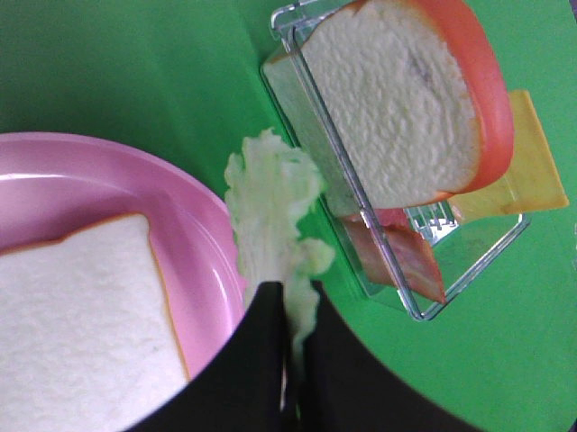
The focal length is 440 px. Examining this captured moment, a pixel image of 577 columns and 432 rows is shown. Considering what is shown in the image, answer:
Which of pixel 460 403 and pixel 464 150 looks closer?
pixel 464 150

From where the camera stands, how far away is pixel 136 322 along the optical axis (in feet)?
0.667

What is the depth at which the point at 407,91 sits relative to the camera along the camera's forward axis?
0.634ft

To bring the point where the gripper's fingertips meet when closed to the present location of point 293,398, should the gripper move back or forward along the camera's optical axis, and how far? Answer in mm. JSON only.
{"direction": "back", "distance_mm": 29}

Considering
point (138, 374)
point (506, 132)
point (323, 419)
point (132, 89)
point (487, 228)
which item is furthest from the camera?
point (487, 228)

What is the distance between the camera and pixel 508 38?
42.1 cm

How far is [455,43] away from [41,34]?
0.191 metres

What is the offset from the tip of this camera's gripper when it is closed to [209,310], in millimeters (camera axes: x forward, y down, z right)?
(117, 30, -41)

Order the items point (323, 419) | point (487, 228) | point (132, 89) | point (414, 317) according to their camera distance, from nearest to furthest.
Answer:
point (323, 419) < point (132, 89) < point (414, 317) < point (487, 228)

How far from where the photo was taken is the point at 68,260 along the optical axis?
0.193m

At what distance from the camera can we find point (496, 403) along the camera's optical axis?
36.6 cm

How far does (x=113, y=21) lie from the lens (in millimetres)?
237

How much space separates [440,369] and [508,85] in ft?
0.858

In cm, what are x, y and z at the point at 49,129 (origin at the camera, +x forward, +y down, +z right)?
(21.6, -3.2, -11.5)

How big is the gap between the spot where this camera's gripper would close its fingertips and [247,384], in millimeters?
50

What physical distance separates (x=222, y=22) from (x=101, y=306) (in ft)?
0.573

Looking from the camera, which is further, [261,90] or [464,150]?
[261,90]

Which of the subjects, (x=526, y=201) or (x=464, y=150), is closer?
(x=464, y=150)

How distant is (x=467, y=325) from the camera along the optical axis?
356 millimetres

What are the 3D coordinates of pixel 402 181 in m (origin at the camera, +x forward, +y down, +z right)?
(0.221, -0.007, 0.057)

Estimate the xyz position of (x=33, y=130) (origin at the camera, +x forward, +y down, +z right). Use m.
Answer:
(0.213, -0.031, -0.120)

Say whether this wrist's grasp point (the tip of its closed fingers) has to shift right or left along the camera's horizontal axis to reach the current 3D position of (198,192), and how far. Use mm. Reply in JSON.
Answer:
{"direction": "left", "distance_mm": 43}

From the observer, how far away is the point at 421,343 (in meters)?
0.328

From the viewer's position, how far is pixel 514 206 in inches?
12.89

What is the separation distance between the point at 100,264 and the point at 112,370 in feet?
0.152

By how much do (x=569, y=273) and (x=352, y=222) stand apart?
11.53 inches
